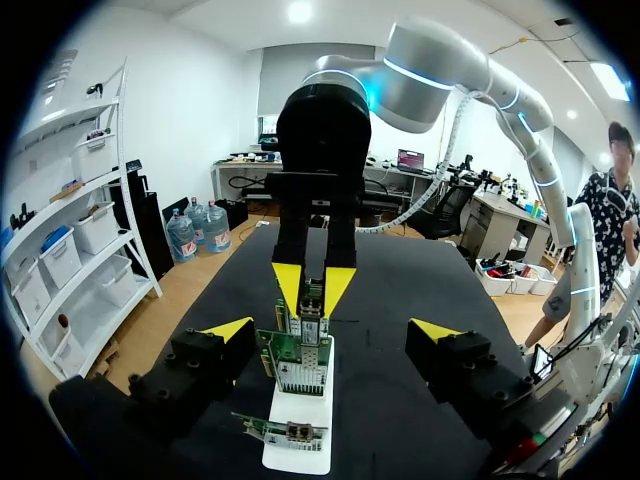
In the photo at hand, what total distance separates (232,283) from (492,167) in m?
3.531

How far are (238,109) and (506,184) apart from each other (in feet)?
13.217

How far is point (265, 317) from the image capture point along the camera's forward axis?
1.170 ft

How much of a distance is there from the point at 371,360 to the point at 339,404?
9.2 centimetres

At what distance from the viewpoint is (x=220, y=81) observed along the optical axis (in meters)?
1.864

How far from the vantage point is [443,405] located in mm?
208

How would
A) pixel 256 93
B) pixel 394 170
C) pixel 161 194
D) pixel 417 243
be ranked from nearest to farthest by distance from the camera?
pixel 417 243 < pixel 161 194 < pixel 394 170 < pixel 256 93

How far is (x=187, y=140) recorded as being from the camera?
1781 millimetres

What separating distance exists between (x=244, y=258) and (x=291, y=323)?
1.040 feet

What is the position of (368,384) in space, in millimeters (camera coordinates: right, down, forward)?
(56, 203, 254)

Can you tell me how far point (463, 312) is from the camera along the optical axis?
38.0 centimetres

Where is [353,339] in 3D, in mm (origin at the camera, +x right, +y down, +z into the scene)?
(40, 160, 329)

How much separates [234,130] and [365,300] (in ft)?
10.526

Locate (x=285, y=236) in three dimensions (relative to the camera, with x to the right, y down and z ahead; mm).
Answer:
(-35, -6, 164)

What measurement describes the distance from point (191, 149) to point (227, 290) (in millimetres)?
2381

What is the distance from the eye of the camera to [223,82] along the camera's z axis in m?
1.930

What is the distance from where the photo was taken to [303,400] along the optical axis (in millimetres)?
222

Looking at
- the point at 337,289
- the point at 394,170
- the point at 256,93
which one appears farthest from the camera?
the point at 256,93

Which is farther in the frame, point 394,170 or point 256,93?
point 256,93

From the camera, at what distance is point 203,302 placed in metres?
0.362

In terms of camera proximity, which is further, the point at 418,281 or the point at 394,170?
the point at 394,170

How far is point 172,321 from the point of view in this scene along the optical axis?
1.070 metres
